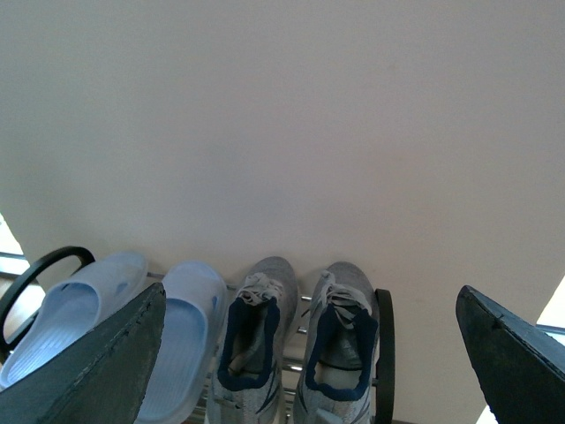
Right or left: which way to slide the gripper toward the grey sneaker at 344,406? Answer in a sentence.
It's right for the grey sneaker at 344,406.
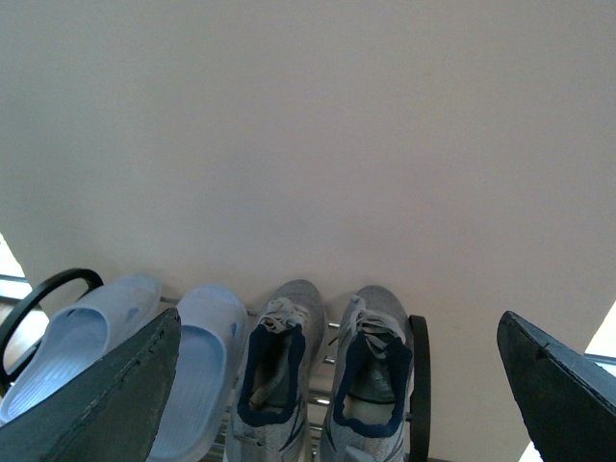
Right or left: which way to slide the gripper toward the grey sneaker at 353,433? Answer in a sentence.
It's right for the grey sneaker at 353,433.
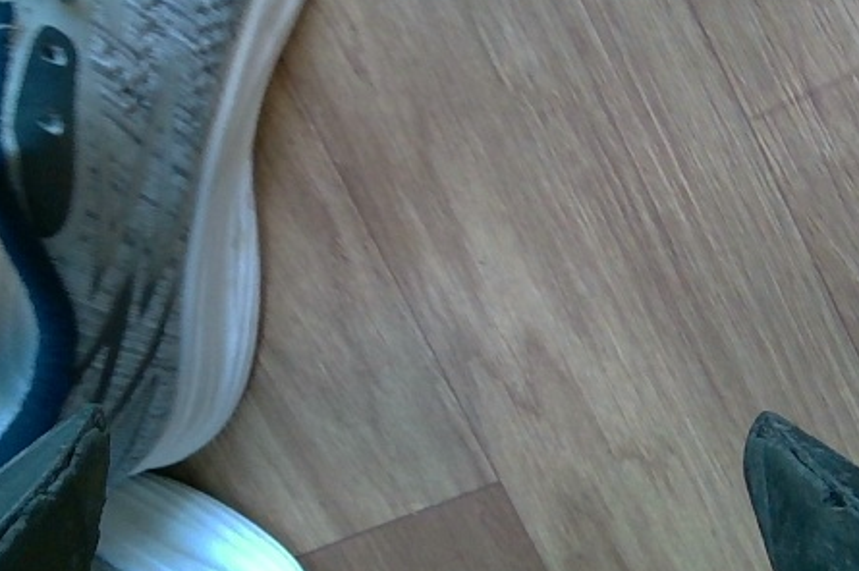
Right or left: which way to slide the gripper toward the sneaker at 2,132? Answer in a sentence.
It's left for the sneaker at 2,132.
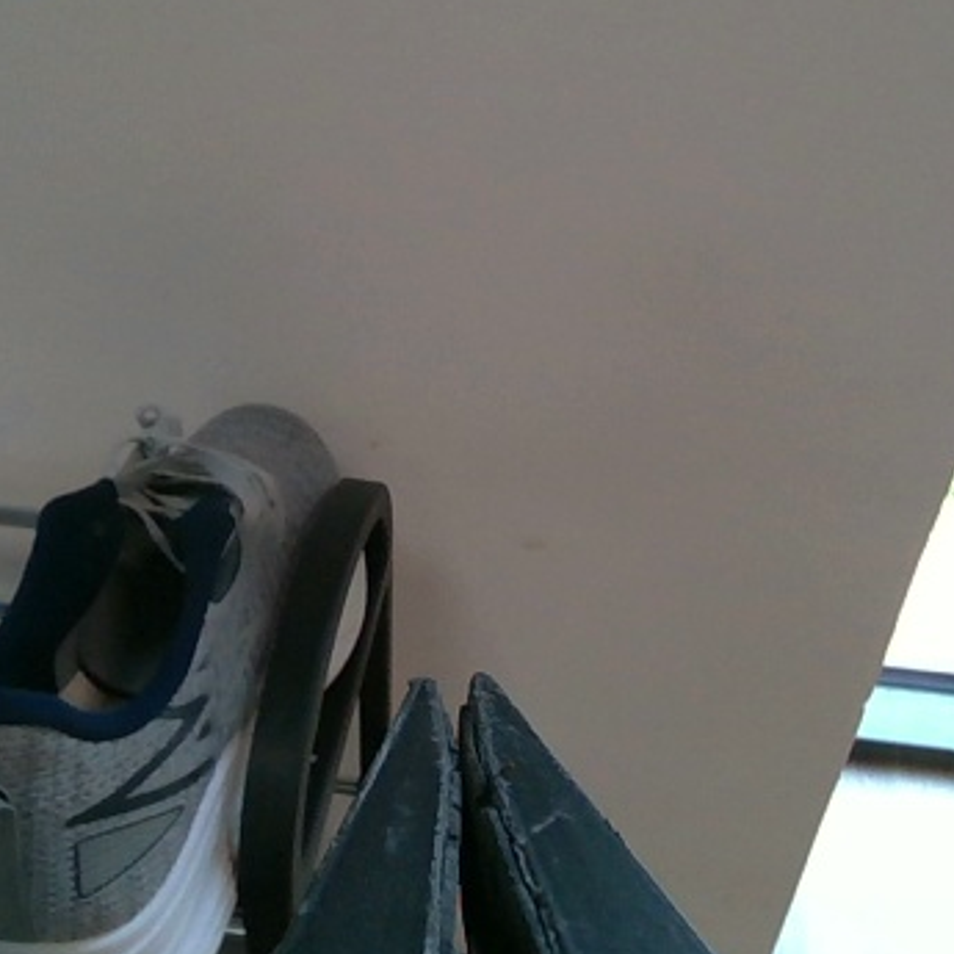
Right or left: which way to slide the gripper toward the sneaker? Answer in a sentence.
It's left for the sneaker.
